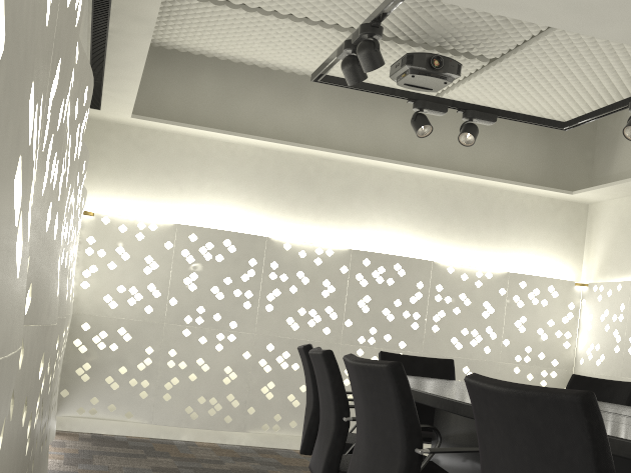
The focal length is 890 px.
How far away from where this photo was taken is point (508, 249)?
6.52 m

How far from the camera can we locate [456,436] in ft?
11.0

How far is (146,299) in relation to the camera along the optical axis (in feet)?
18.6

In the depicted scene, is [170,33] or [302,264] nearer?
[170,33]

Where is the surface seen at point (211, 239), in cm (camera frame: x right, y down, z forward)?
(-68, 2, 581)

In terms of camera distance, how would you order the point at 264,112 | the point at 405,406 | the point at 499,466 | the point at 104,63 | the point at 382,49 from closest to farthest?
the point at 499,466
the point at 405,406
the point at 104,63
the point at 382,49
the point at 264,112

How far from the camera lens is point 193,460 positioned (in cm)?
502

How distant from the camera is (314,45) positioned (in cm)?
533

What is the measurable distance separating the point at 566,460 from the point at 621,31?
2493mm

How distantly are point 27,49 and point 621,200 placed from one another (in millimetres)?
6158

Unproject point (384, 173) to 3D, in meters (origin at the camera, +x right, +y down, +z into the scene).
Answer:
(0.49, -0.44, 6.32)

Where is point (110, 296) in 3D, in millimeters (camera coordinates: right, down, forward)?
(-1295, 381, 5621)

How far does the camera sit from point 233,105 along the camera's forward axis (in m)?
6.08

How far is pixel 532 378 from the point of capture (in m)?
6.49

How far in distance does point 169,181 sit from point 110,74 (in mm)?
1319

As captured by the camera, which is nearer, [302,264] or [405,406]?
[405,406]

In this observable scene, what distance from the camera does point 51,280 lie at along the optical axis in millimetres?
1638

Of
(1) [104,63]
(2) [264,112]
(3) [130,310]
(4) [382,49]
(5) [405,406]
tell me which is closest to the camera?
(5) [405,406]

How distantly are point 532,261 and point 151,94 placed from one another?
298 cm

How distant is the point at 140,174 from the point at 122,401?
148 cm

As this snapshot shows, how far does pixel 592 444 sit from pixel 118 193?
15.4ft

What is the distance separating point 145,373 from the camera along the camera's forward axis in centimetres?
565
